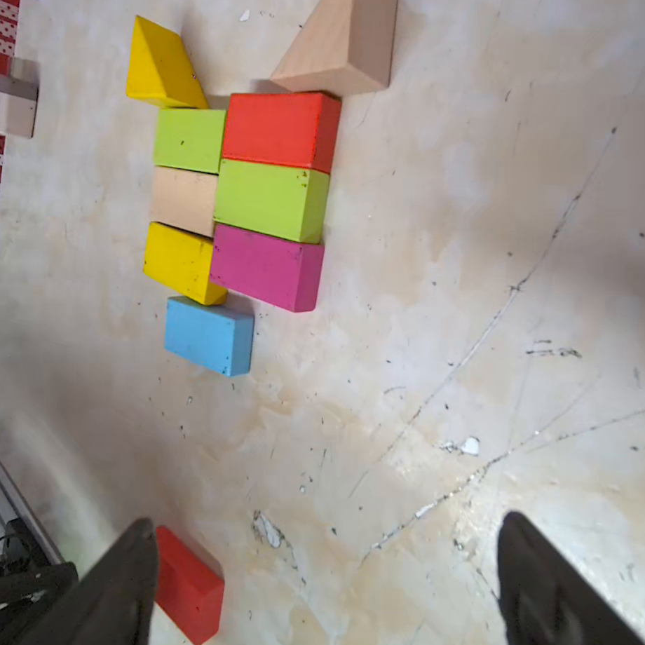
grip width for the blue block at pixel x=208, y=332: 3.1 centimeters
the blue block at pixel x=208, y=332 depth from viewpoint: 24.5 centimeters
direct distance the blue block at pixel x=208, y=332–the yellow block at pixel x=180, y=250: 4.7 centimeters
